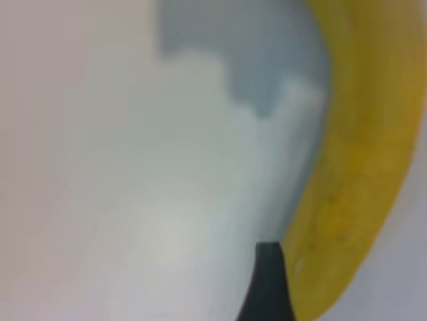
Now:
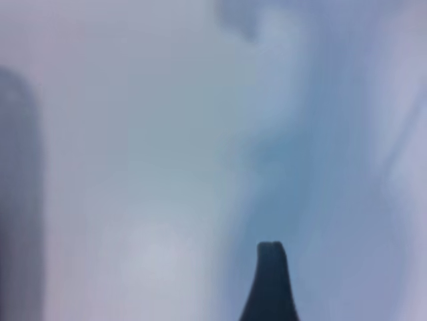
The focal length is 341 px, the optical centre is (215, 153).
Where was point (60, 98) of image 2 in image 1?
out of view
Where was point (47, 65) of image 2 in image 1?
out of view
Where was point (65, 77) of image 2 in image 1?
out of view
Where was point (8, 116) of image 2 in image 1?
out of view
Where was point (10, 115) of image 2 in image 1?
out of view
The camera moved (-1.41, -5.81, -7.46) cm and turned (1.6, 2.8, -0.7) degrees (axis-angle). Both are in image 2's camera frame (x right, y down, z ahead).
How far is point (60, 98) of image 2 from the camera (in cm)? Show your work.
Match in image 1: out of view, so can't triangulate
Depth ≈ 23.9 cm
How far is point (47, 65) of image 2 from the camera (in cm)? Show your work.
Match in image 1: out of view, so can't triangulate
Depth ≈ 23.5 cm
